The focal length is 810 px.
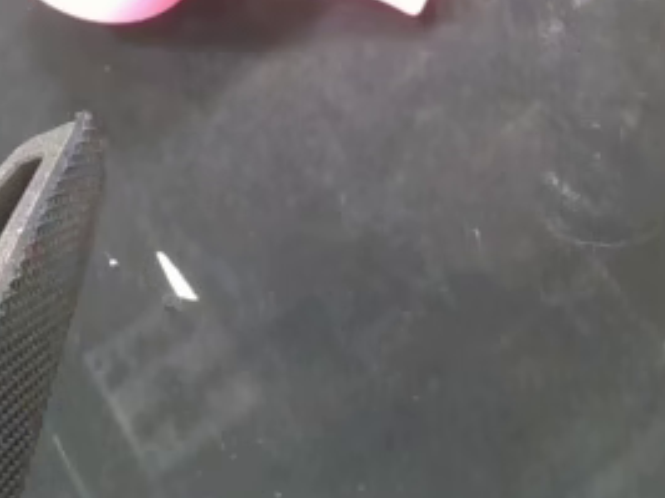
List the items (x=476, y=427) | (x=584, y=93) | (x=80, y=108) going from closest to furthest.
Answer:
1. (x=476, y=427)
2. (x=584, y=93)
3. (x=80, y=108)

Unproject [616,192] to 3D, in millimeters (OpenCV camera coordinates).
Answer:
(96, -19, 272)

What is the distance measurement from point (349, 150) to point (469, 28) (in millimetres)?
64

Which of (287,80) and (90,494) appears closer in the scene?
(90,494)

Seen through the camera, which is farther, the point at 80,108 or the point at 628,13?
the point at 80,108

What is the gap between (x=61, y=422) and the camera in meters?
0.280

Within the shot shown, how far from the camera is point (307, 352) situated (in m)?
0.273

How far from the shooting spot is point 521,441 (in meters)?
0.257

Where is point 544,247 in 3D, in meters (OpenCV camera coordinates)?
(0.071, -0.001, 0.271)

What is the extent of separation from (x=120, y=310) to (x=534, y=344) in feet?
0.464

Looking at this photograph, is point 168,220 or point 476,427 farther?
point 168,220

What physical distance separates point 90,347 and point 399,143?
5.11 inches

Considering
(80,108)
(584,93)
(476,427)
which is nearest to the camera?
(476,427)

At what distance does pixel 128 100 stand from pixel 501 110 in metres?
0.140

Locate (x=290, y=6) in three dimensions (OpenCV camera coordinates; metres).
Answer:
(-0.016, -0.094, 0.308)

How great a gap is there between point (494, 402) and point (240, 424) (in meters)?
0.083

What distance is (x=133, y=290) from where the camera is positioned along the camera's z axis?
0.288 meters

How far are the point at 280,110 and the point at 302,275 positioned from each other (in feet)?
0.207

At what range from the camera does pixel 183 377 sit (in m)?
0.278

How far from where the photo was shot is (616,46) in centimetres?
28.5

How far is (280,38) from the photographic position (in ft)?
1.000

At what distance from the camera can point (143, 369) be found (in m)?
0.280

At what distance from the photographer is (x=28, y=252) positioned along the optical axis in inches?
4.25
